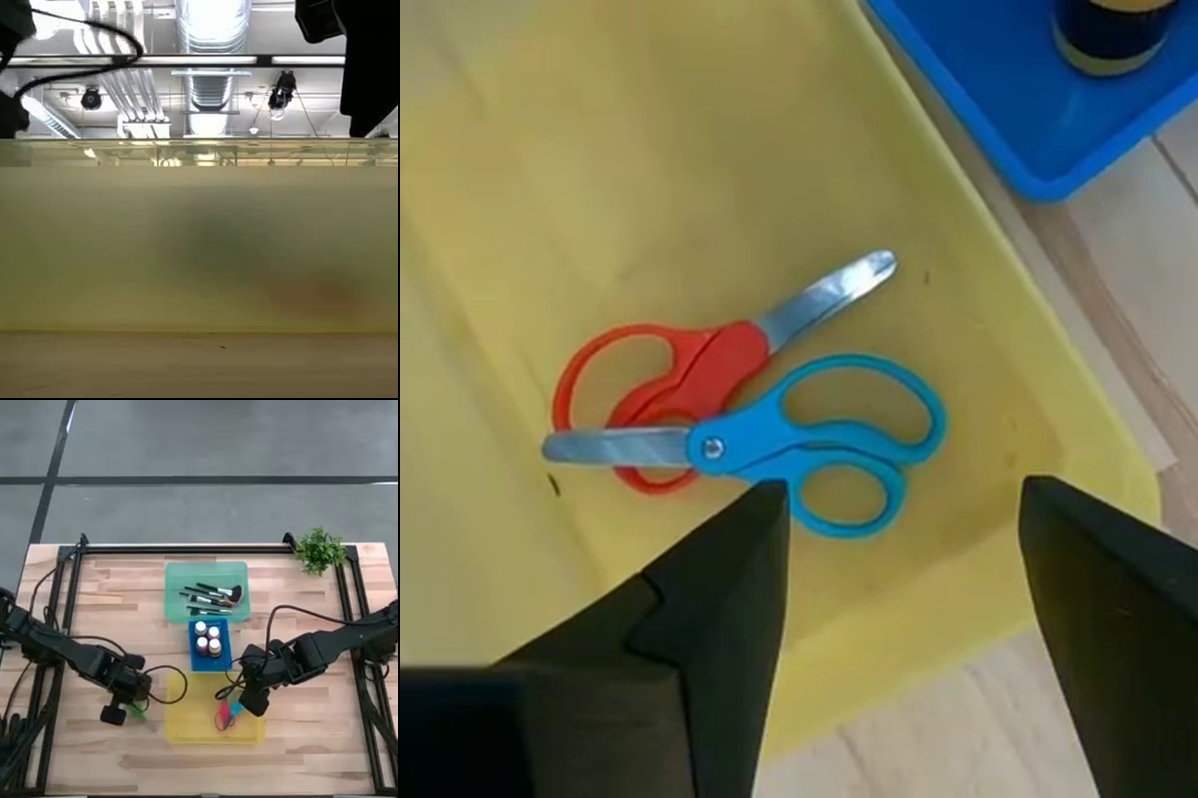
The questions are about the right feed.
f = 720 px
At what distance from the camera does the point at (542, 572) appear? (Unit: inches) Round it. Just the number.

10

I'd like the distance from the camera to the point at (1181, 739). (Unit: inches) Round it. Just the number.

3

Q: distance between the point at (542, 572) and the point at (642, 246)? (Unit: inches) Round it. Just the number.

5

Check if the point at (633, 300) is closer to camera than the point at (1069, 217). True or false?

false

